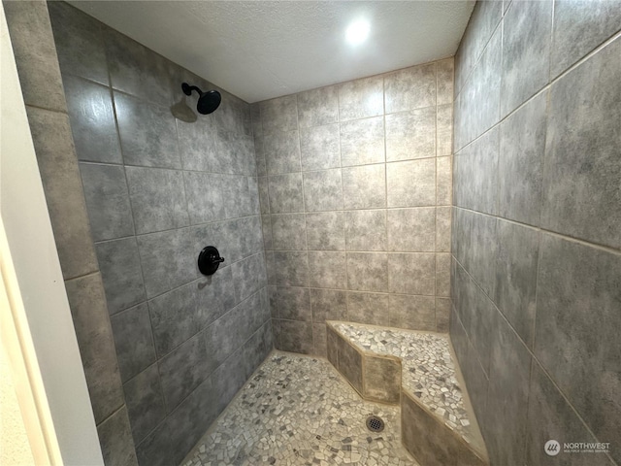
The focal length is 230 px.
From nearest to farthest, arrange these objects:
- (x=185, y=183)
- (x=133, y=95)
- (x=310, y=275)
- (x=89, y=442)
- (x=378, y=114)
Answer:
(x=89, y=442) < (x=133, y=95) < (x=185, y=183) < (x=378, y=114) < (x=310, y=275)

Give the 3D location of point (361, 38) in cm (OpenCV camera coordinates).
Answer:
(26, -99, 115)

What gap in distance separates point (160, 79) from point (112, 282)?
1.01m

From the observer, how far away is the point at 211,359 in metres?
1.42

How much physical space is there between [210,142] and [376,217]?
1242 mm

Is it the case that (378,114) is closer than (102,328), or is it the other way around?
(102,328)

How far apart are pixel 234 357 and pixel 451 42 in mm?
2365

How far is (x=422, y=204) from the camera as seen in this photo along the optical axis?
5.05 feet

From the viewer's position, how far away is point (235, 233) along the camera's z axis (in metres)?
1.66

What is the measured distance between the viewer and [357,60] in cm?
135

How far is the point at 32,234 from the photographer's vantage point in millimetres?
333

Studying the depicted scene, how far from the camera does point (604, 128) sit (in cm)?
37

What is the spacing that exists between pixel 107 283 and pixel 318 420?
1414mm

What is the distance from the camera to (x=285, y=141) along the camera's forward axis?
1.79 metres

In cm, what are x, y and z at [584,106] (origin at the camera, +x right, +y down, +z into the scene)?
(50, -23, 41)

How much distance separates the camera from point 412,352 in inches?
58.1

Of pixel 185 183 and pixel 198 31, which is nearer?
pixel 198 31

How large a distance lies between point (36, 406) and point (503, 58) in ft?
4.50

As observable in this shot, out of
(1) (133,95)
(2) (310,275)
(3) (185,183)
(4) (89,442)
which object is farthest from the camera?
(2) (310,275)

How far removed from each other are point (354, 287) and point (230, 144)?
1.43 meters

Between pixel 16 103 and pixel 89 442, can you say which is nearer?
pixel 16 103

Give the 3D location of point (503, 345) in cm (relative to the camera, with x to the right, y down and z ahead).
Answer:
(63, 37, 74)

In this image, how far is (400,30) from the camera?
3.67 feet
